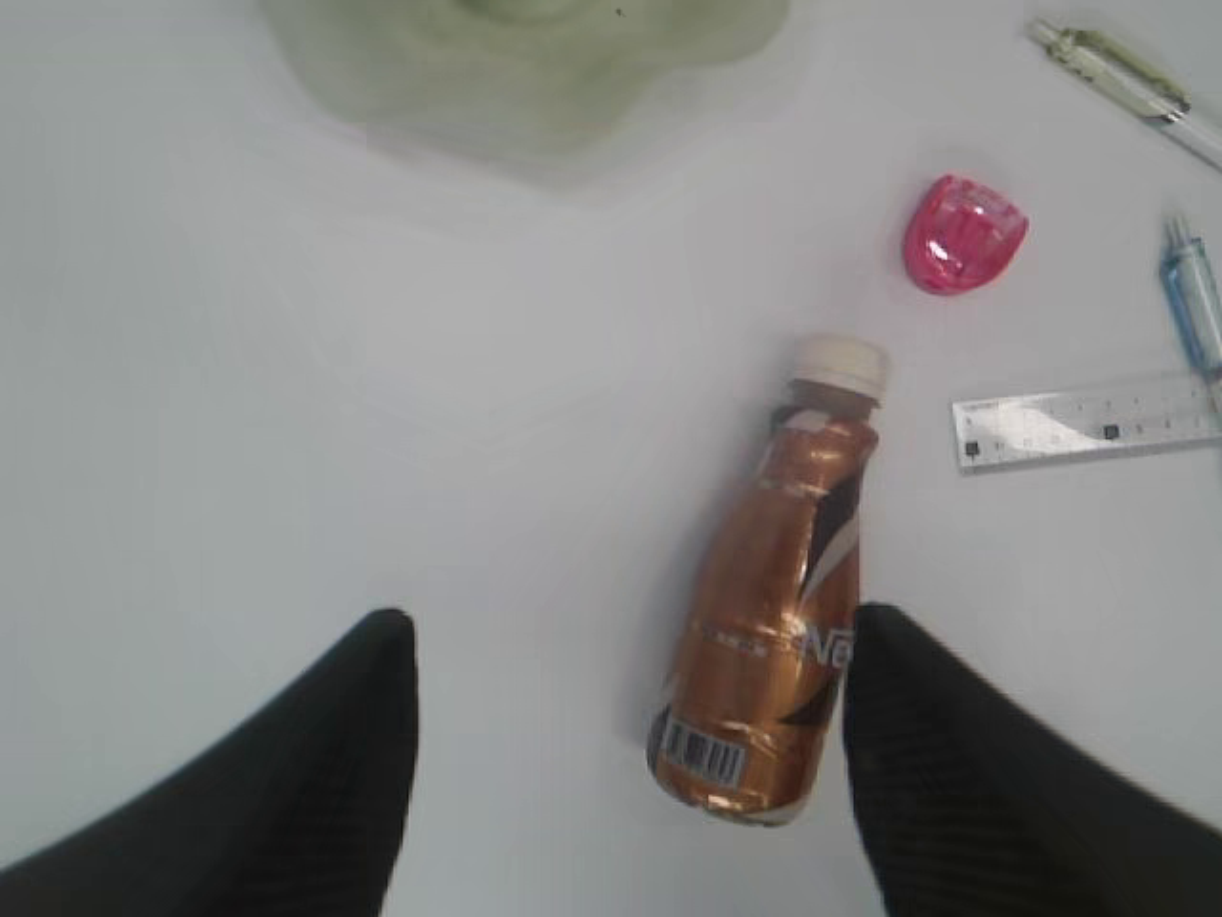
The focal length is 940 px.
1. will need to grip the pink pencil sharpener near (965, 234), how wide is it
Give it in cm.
I'd say 3.7 cm.
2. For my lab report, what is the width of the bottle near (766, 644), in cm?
That'd be about 5.1 cm.
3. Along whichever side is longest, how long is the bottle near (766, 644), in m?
Roughly 0.161 m at its longest.
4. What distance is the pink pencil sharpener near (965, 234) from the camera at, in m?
Depth: 0.340 m.
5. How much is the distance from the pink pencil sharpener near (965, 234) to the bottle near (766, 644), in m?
Roughly 0.164 m in a straight line.
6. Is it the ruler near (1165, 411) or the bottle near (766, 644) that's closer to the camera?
The bottle sits closer.
